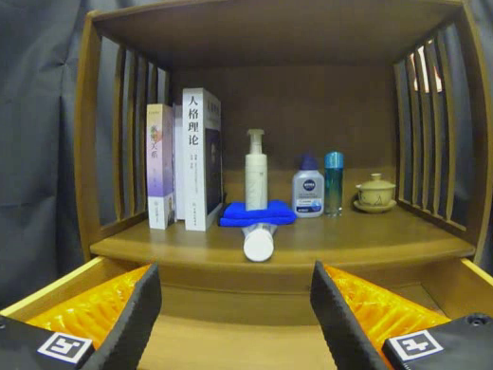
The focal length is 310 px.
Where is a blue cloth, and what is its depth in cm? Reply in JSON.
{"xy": [277, 213], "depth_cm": 51.9}
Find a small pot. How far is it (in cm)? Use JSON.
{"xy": [374, 190], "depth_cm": 54.8}
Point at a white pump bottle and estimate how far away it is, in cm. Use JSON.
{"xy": [256, 159], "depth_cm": 57.6}
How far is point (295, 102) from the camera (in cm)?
67.4
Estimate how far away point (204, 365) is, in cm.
25.9
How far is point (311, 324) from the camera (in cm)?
34.7
